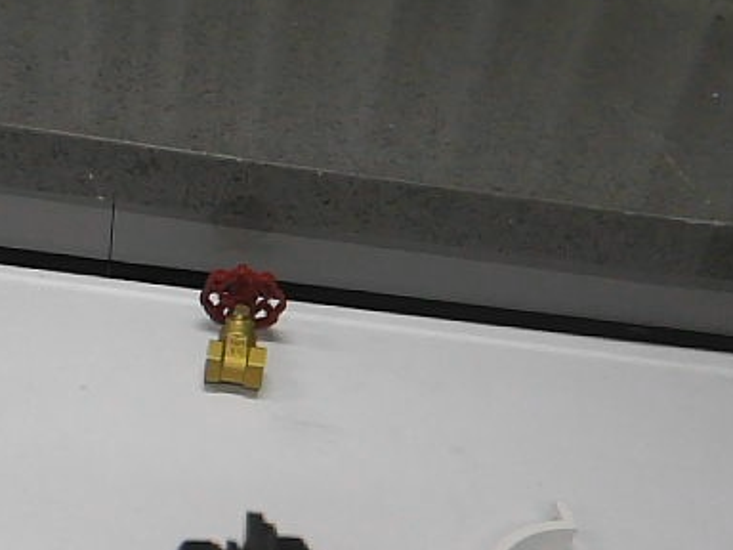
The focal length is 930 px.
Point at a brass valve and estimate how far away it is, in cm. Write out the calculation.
Location: (233, 356)
Edges: (208, 342), (267, 350)
Size in pixels = sqrt((267 - 208)^2 + (350 - 342)^2) = 60 px
Actual size ≈ 3.4 cm
Distance from the camera = focal length * actual size / size in pixels = 930 * 3.4 / 60 = 52.7 cm
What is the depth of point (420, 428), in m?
0.533
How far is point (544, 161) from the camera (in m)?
0.602
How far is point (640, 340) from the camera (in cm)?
63.4
